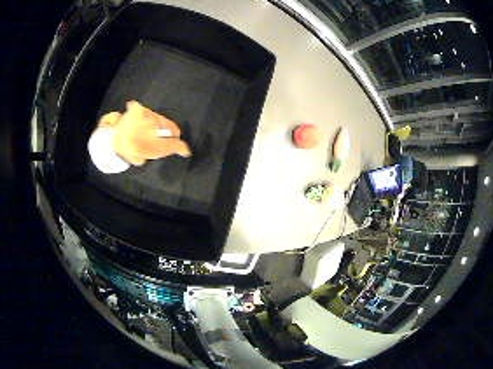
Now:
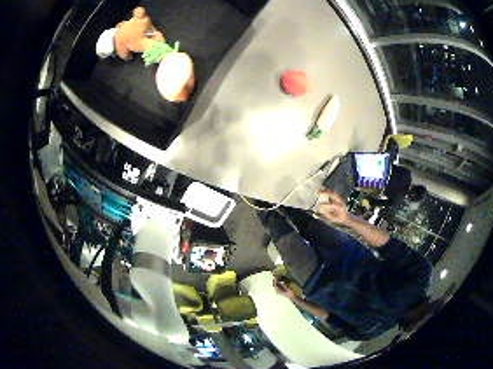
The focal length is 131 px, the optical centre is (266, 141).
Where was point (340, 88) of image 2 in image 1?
[341, 119]
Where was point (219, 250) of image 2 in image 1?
[255, 292]
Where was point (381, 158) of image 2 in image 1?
[392, 169]
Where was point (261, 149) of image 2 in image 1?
[288, 208]
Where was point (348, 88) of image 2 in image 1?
[348, 115]
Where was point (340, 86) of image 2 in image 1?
[341, 117]
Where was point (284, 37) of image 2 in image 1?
[284, 90]
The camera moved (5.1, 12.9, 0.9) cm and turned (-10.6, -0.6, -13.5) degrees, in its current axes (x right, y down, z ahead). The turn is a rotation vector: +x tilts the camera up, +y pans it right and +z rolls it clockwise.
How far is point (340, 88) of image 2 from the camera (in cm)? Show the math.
Same point in image 1: (341, 119)
Lens distortion: too large to triangulate
Estimated depth ≈ 54.4 cm
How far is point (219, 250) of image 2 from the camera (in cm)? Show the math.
Same point in image 1: (255, 292)
Lens distortion: too large to triangulate
Estimated depth ≈ 98.2 cm
